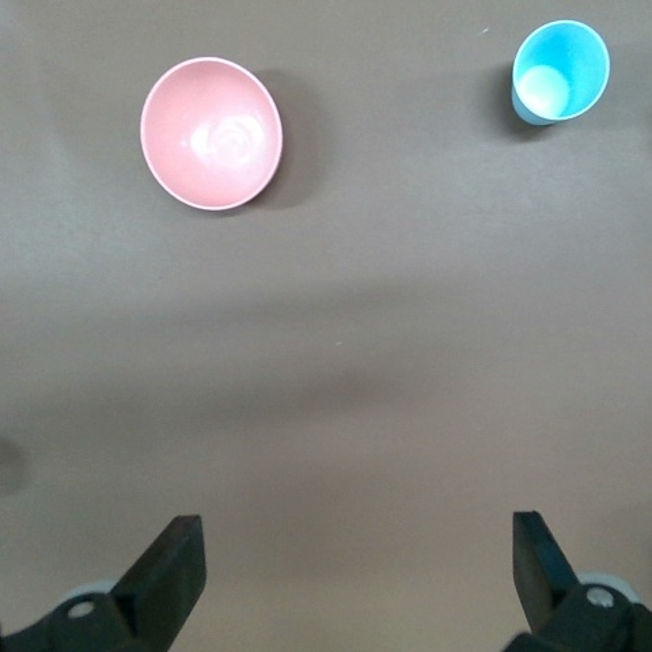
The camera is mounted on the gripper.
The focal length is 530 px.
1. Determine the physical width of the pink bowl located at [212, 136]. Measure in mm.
135 millimetres
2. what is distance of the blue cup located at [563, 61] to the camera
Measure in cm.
48 centimetres
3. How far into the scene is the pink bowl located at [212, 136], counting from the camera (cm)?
52 centimetres
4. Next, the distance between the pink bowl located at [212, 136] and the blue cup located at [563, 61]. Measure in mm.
346 millimetres
